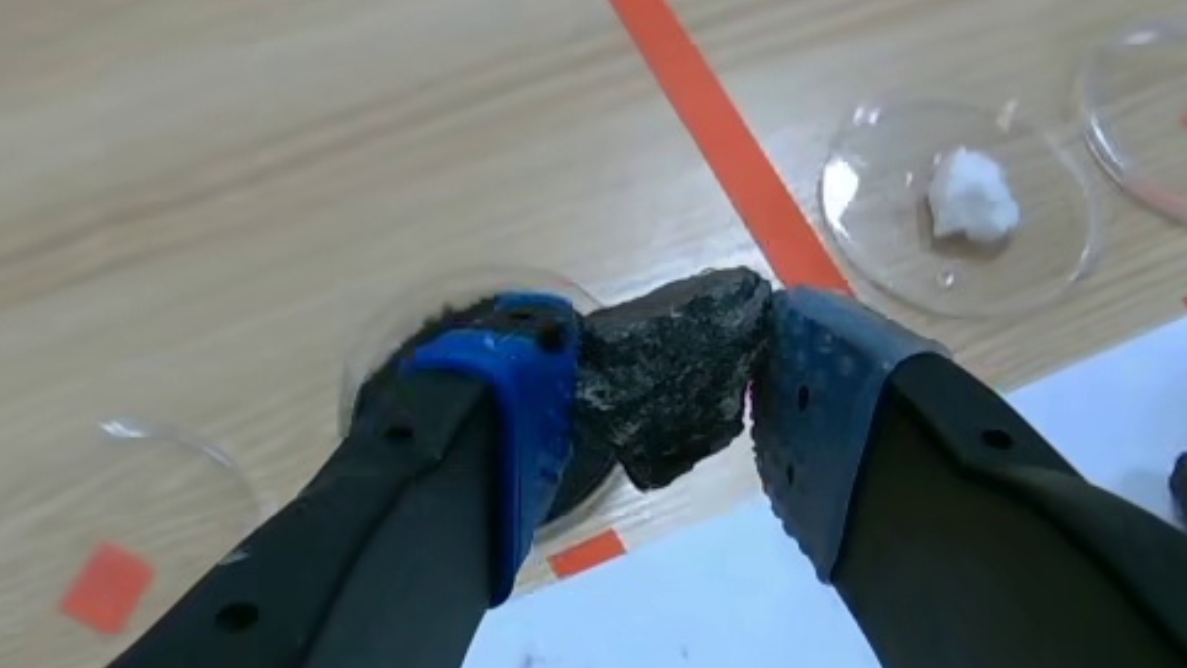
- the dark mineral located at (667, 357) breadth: 2.3 cm
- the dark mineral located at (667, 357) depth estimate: 13.1 cm
